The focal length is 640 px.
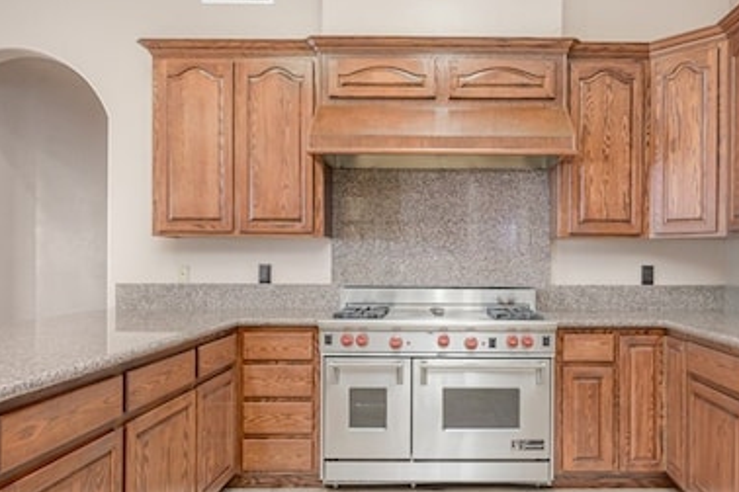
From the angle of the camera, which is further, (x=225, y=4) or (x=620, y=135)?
(x=225, y=4)

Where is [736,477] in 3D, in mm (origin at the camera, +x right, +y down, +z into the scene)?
(1423, 900, 2293)

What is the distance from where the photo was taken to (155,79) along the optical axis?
3660 millimetres

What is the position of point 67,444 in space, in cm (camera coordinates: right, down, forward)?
(-84, 56, 189)

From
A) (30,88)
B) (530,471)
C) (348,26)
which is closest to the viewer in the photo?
(530,471)

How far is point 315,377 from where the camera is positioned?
3.31m

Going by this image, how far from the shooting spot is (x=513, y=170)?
3.76 metres

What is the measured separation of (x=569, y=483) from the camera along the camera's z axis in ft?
10.4

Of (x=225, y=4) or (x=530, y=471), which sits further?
(x=225, y=4)

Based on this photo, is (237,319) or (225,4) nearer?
(237,319)

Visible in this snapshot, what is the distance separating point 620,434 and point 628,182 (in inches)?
53.3

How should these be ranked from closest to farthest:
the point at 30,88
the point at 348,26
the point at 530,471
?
the point at 530,471 → the point at 348,26 → the point at 30,88

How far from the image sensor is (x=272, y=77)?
3.58m

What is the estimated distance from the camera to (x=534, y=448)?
10.3ft

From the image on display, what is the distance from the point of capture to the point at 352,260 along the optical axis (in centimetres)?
385

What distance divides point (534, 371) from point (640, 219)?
105 cm

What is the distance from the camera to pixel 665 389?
10.1 feet

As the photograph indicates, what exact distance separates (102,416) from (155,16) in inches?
109

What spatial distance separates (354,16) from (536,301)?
76.9 inches

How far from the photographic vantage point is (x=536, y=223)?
3.74m

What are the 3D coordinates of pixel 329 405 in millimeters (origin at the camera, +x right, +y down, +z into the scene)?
(-193, 810, 3256)

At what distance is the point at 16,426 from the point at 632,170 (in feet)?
9.82

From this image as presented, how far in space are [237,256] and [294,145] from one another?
812 millimetres
